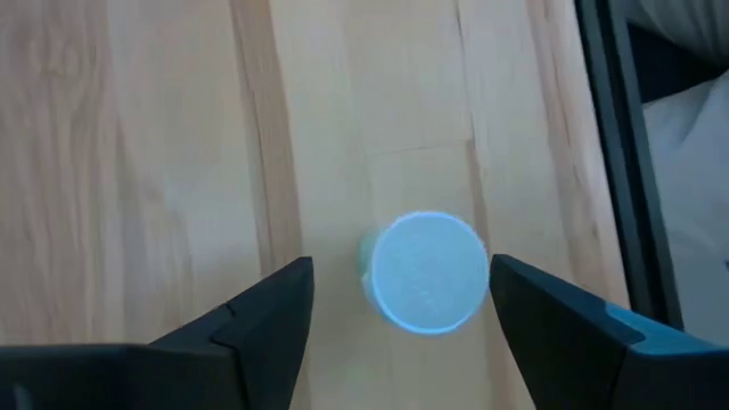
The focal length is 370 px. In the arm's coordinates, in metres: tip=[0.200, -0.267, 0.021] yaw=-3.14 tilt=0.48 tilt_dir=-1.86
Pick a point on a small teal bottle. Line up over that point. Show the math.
Small teal bottle: pixel (424, 273)
Spot straight below the gripper: (402, 272)
Offset right in the image ≈ -0.003 m
Offset up in the image ≈ 0.002 m
Image right, in the arm's axes = (cos(yaw), sin(yaw)) = (cos(-3.14), sin(-3.14)) = (-1.000, -0.002)
Image up, in the arm's axes = (-sin(yaw), cos(yaw)) = (0.002, -1.000)
Move = offset right × image right + offset up × image up = -0.003 × (-1.000, -0.002) + 0.002 × (0.002, -1.000) = (0.003, -0.002) m
Goal = tip + move = (0.200, -0.267) + (0.003, -0.002) = (0.203, -0.269) m
Length of the move = √(0.003² + (-0.002)²) = 0.004 m
Lined up before moving (within 0.02 m)? 0.004 < 0.02, so yes
